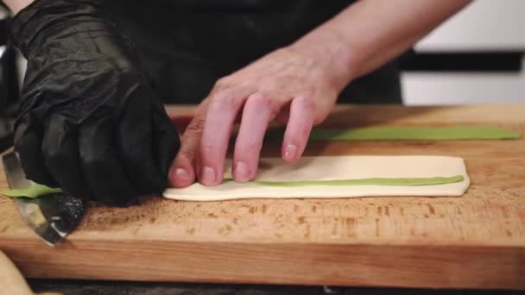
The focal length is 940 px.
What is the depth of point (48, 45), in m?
0.711
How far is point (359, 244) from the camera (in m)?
0.629
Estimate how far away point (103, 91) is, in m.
0.652
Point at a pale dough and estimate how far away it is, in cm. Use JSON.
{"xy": [335, 172], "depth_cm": 73.4}
